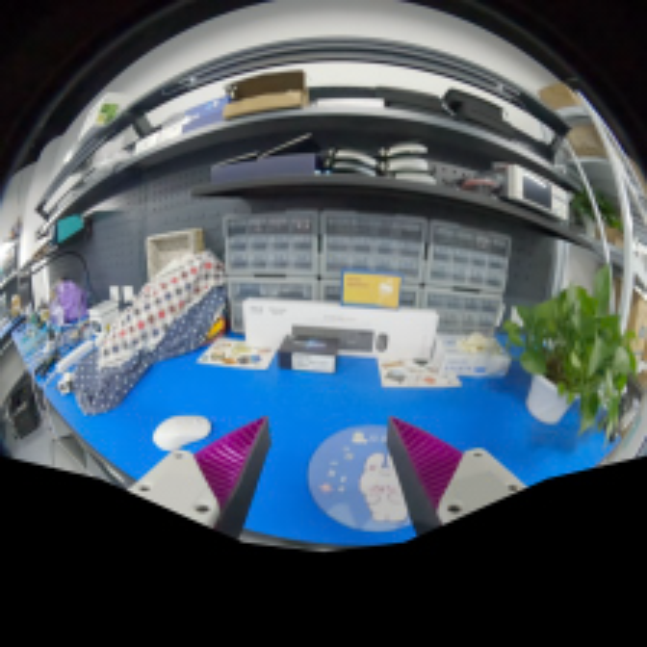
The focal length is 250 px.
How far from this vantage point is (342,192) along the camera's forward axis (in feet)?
2.27

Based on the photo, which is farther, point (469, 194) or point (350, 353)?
point (350, 353)

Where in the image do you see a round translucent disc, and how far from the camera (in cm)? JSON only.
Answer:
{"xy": [362, 472], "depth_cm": 34.1}

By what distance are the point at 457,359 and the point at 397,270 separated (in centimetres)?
28.8

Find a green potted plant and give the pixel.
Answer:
[576,348]

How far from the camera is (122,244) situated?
0.90 metres

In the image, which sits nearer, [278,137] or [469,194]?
[469,194]

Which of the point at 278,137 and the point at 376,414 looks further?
the point at 278,137

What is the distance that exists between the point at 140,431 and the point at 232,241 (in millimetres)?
566

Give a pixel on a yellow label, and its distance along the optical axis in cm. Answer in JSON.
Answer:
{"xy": [374, 290], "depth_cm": 61.8}

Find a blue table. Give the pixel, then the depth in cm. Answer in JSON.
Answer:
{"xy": [290, 391], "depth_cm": 54.3}

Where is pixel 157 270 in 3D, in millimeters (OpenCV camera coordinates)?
(-695, -219, 869)

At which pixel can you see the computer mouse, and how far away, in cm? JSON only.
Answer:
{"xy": [183, 431], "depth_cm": 36.4}

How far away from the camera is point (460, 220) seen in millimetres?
713

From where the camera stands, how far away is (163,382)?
20.63 inches

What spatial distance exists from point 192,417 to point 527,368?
2.191 ft

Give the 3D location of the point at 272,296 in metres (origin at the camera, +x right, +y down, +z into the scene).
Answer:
(-0.150, -0.078, 0.726)

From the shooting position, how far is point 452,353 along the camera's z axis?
22.61 inches

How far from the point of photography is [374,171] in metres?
0.53

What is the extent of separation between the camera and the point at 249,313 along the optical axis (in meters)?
0.68

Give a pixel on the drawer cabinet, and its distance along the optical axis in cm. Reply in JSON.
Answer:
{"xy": [362, 255], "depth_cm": 65.7}

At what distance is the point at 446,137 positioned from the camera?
21.05 inches

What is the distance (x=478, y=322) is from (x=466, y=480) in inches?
29.28
